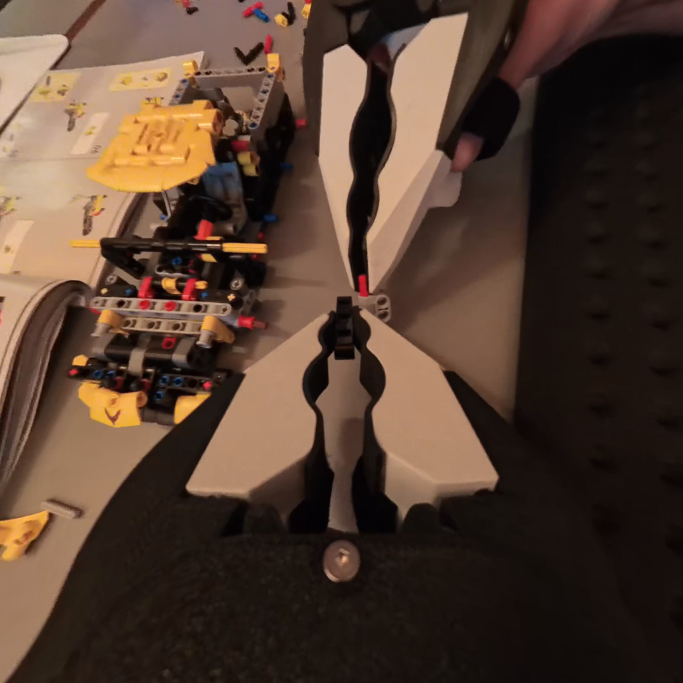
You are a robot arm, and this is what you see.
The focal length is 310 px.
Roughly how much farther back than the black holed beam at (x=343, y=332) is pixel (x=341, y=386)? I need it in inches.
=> 1.5
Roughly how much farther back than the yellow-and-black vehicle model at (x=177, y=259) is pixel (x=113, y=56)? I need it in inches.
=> 6.5
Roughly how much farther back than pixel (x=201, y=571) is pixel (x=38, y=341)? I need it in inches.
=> 5.6
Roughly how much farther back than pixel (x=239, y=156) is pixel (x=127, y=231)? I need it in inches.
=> 2.0
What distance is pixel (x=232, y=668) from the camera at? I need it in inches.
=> 1.6
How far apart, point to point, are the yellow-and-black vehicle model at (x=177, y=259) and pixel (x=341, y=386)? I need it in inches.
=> 4.5
